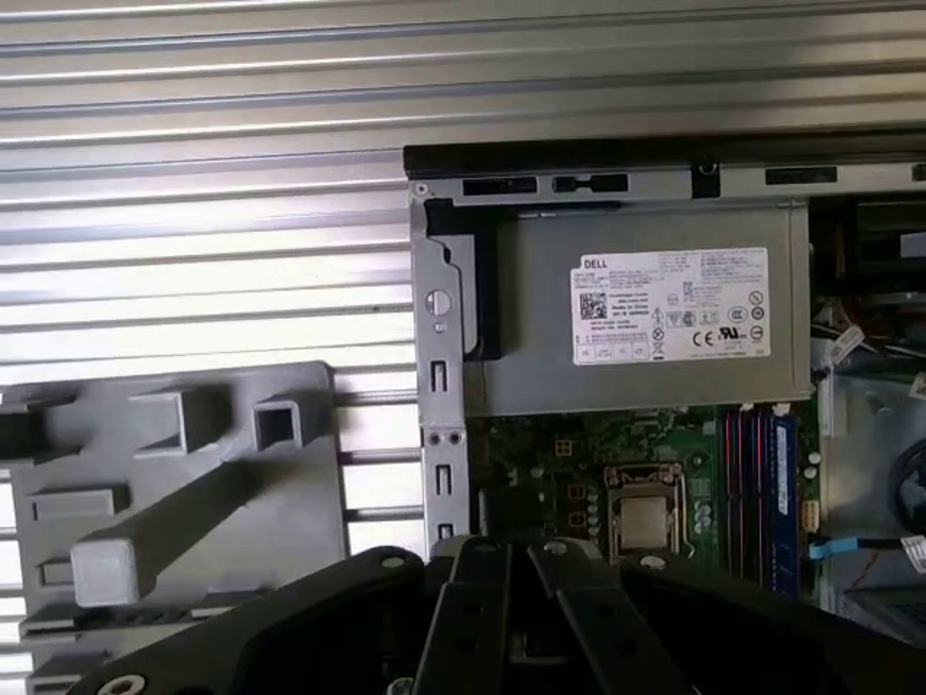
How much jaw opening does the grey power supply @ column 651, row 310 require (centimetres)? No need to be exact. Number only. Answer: 8
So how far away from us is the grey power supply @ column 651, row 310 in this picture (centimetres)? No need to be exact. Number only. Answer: 22
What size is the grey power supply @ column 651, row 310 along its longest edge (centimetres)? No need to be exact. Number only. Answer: 12
